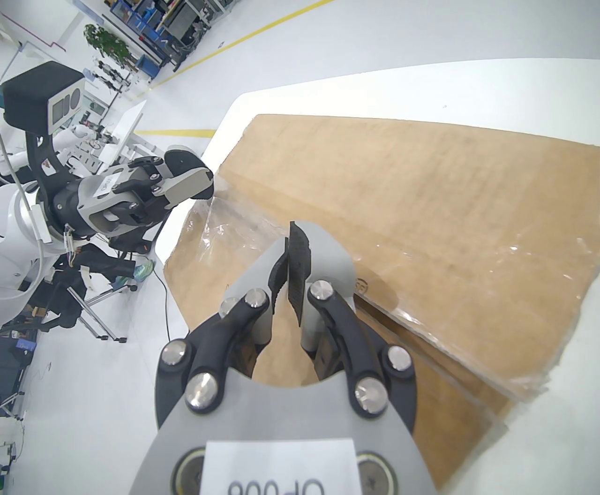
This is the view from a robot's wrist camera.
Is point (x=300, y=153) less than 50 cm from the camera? yes
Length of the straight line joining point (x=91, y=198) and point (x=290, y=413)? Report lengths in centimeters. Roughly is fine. ~25 cm
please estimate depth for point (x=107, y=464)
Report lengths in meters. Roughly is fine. ~1.52 m
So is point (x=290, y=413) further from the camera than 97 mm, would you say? no
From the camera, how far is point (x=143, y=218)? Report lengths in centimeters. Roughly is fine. ~21 cm
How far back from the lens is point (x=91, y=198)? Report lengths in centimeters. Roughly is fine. ~20 cm
